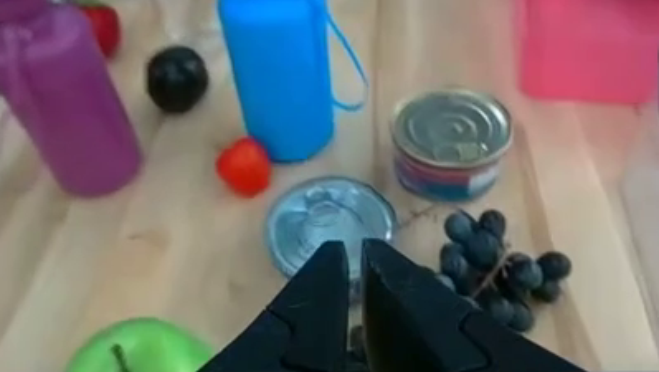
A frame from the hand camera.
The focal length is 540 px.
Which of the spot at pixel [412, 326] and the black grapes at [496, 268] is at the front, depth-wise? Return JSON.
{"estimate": "spot at pixel [412, 326]"}

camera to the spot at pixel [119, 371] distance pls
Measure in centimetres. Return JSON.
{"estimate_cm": 24.9}

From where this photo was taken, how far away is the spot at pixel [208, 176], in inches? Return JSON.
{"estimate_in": 16.7}

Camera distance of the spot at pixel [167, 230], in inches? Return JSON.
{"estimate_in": 15.3}

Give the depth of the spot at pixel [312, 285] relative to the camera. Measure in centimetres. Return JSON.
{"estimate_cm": 8.3}

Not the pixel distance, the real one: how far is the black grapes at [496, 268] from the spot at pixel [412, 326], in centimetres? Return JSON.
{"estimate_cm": 26.5}

